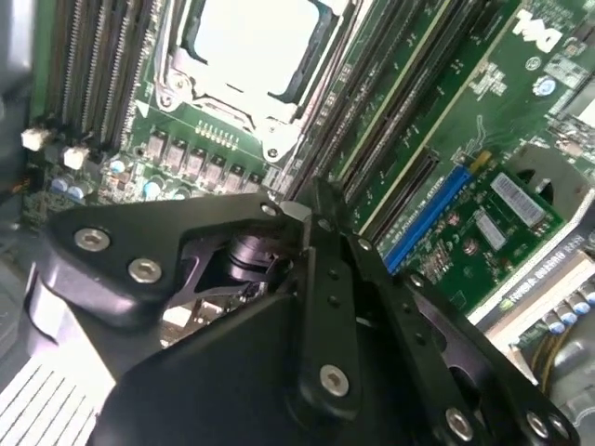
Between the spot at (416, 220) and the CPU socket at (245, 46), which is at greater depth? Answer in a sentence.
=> In this photo, of the spot at (416, 220) and the CPU socket at (245, 46), the more distant one is the spot at (416, 220).
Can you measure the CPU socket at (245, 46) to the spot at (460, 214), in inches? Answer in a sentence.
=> As the crow flies, the CPU socket at (245, 46) to the spot at (460, 214) is 4.7 inches.
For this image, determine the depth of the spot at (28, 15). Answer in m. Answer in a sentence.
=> Looking through the camera, the spot at (28, 15) is about 0.159 meters away.
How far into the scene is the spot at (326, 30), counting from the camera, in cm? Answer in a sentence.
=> The camera is separated from the spot at (326, 30) by 14.9 centimeters.
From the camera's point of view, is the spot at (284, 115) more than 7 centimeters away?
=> Yes.
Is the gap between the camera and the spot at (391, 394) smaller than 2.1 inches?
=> No.
